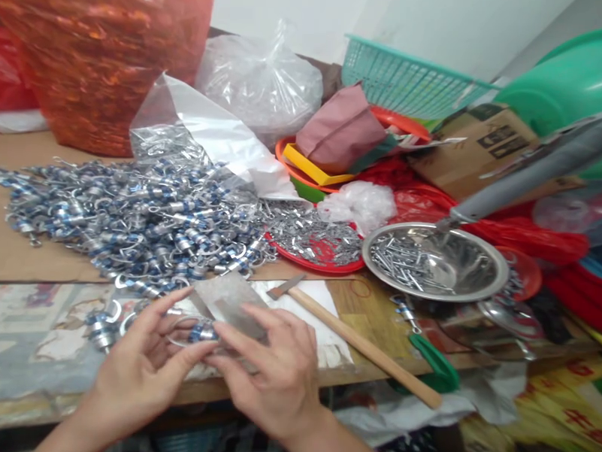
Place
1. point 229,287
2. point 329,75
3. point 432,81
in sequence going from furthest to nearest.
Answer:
point 329,75 → point 432,81 → point 229,287

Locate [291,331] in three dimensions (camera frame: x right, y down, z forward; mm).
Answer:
(-10, 130, 218)

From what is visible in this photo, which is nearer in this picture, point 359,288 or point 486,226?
point 359,288

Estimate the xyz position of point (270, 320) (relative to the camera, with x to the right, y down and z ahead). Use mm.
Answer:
(-29, 116, 214)

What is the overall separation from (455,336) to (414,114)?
50.9 centimetres

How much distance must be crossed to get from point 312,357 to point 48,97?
2.036 ft

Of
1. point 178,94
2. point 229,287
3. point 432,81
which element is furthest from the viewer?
point 432,81

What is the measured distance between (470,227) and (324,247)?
1.092ft

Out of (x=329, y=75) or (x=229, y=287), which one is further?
(x=329, y=75)

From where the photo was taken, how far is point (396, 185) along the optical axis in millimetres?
597

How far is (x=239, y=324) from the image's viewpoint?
0.251 m

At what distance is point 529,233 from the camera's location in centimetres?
53.2

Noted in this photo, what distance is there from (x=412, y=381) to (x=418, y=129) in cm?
55.0

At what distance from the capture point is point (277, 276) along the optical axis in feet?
1.233

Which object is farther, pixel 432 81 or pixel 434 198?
pixel 434 198

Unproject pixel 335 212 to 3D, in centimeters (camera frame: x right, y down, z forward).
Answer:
(7.0, -3.9, 53.4)

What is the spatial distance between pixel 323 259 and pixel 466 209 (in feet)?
0.748

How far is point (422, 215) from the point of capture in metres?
0.553

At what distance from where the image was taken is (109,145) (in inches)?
16.90

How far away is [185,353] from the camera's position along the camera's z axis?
180 mm

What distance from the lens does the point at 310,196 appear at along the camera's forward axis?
2.549 ft

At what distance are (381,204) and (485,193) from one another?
0.762 feet

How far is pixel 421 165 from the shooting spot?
0.551 metres
